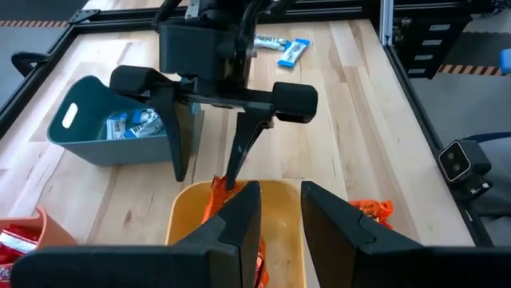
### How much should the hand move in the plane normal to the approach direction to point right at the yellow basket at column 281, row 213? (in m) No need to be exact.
Shift 0.02 meters to the right and 0.13 meters down.

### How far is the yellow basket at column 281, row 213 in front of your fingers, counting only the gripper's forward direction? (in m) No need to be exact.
Looks like 0.18 meters.

